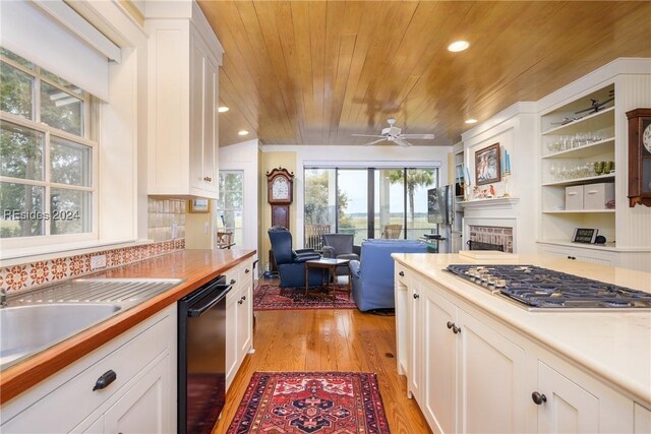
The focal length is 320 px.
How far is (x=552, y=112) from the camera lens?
367 cm

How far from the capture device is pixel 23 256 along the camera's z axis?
121cm

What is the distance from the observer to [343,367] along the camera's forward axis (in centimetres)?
248

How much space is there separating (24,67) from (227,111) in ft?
8.81

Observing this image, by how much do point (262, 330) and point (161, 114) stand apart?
2.24 m

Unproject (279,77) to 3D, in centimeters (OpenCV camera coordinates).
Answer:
(-44, -133, 305)

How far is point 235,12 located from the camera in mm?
2062

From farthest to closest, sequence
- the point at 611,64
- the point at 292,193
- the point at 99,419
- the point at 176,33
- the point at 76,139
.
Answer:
the point at 292,193 > the point at 611,64 > the point at 176,33 > the point at 76,139 > the point at 99,419

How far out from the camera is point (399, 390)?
215 centimetres

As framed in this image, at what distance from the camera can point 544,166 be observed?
12.5 ft

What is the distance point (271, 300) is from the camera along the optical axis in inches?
173

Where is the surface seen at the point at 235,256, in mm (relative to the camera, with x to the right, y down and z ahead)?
(-669, 295, 2369)

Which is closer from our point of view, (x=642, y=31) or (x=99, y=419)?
(x=99, y=419)

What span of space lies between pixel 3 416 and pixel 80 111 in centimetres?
170

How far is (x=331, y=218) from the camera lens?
632cm

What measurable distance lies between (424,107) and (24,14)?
3680mm

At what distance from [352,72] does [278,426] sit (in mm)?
2816

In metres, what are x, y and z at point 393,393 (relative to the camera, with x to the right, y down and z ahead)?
(0.45, 1.17, 2.11)

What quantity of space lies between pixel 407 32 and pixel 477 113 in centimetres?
241

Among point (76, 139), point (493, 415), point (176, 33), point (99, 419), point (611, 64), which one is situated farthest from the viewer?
point (611, 64)

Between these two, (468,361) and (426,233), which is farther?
(426,233)

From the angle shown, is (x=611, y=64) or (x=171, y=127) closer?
(x=171, y=127)

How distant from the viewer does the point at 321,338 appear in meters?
3.04
